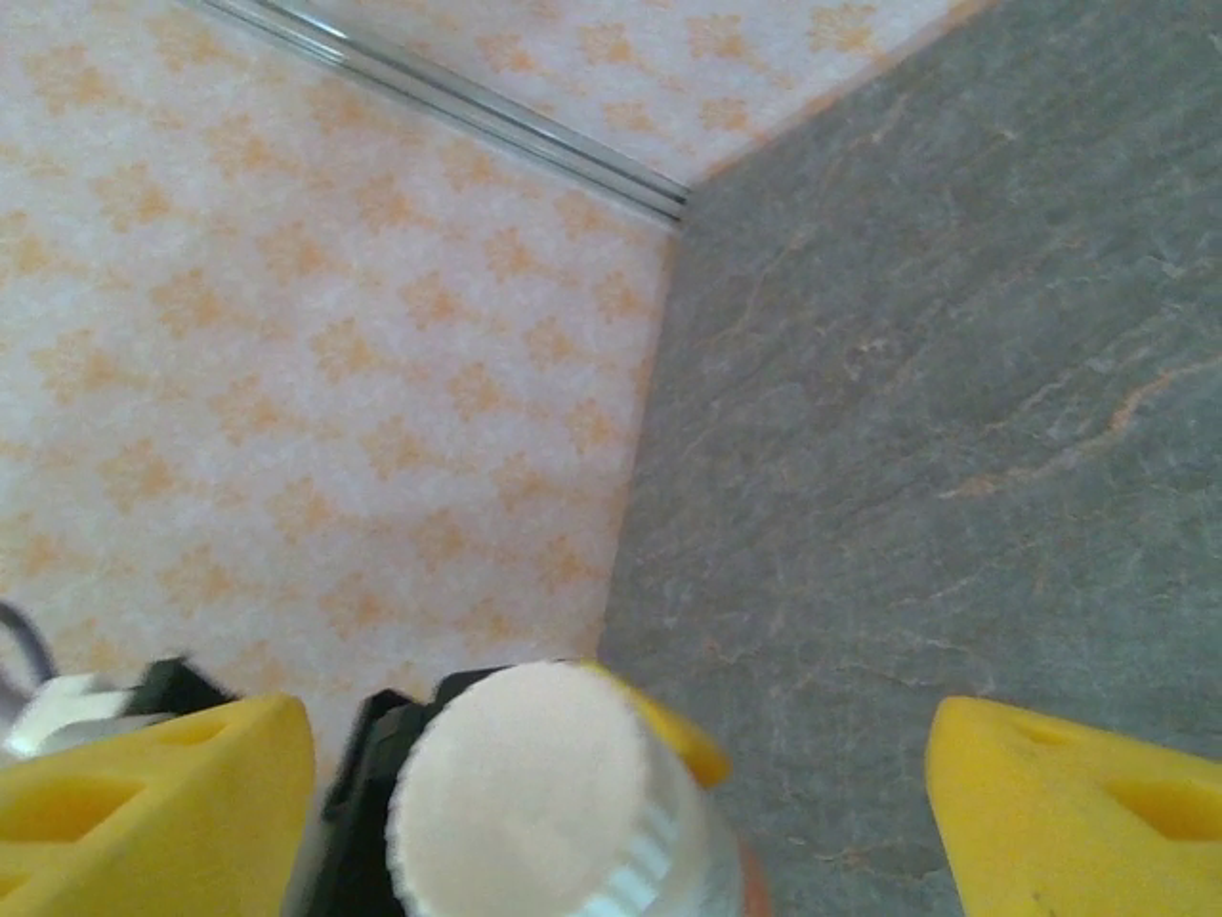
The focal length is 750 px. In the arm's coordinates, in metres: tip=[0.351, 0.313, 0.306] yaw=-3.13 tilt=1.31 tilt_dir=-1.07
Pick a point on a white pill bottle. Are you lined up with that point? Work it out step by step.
White pill bottle: pixel (541, 803)
Spot straight below the gripper: right of the image
Offset right in the image ≈ -0.024 m
Offset up in the image ≈ -0.006 m
Image right, in the arm's axes = (cos(yaw), sin(yaw)) = (cos(-3.13), sin(-3.13)) = (-1.000, -0.012)
Image up, in the arm's axes = (-sin(yaw), cos(yaw)) = (0.012, -1.000)
Move = offset right × image right + offset up × image up = -0.024 × (-1.000, -0.012) + (-0.006) × (0.012, -1.000) = (0.024, 0.006) m
Target = tip + move = (0.351, 0.313) + (0.024, 0.006) = (0.375, 0.319) m
Length of the move = √(0.024² + 0.006²) = 0.025 m
Lined up (within 0.02 m)? 0.025 ≥ 0.02, so no
